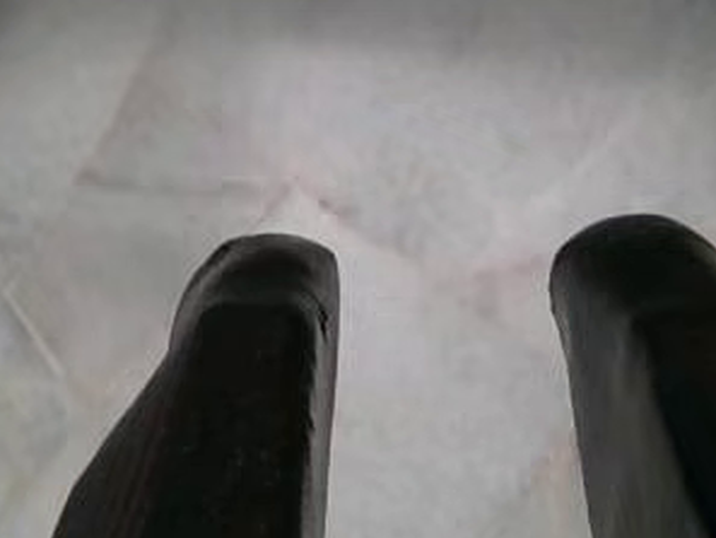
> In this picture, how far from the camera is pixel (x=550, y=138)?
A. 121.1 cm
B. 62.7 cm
B. 62.7 cm
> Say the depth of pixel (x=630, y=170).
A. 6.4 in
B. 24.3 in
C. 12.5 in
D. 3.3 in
B. 24.3 in
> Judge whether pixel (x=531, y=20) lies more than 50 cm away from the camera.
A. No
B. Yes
B. Yes
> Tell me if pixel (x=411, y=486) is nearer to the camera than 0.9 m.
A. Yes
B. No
A. Yes
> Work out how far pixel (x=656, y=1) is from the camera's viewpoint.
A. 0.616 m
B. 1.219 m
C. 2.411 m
A. 0.616 m
